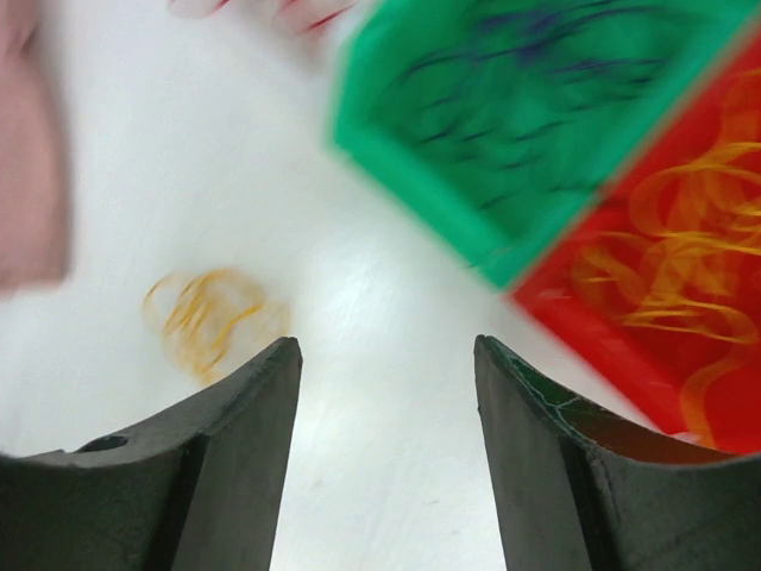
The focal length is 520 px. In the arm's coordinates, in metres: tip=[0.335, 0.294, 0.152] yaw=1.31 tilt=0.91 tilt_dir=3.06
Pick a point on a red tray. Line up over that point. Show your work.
Red tray: pixel (716, 284)
Where the gripper would land: (442, 317)
Gap right in the picture ≈ 0.128 m
Gap up in the picture ≈ 0.019 m
Picture right, in the arm's axes = (cos(yaw), sin(yaw)) = (cos(1.31), sin(1.31)) = (0.258, 0.966)
Picture up, in the arm's axes = (-sin(yaw), cos(yaw)) = (-0.966, 0.258)
Move = gap right × picture right + gap up × picture up = 0.128 × (0.258, 0.966) + 0.019 × (-0.966, 0.258) = (0.015, 0.129) m
Target = tip + move = (0.335, 0.294) + (0.015, 0.129) = (0.350, 0.423) m
Distance to move = √(0.015² + 0.129²) = 0.130 m
Already lined up (within 0.02 m)? 0.130 ≥ 0.02, so no
